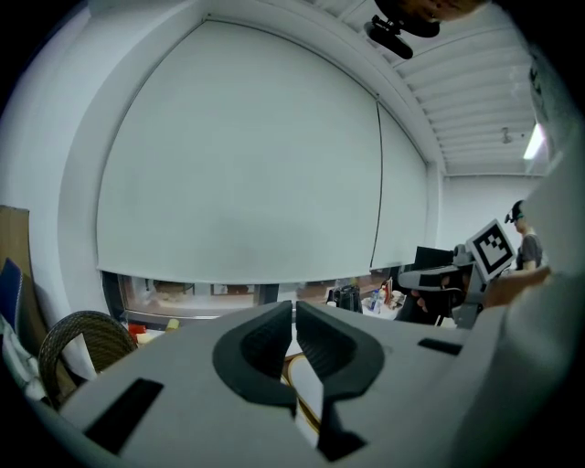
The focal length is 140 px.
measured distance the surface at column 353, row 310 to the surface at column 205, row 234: 0.991m.
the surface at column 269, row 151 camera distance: 0.611m.
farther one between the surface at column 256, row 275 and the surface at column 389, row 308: The surface at column 389, row 308.
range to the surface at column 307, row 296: 1.219m.
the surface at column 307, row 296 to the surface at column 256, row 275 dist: 0.758m.
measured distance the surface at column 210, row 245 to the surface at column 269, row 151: 0.516m.
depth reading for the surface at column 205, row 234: 0.526m.
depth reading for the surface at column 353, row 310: 0.836m.
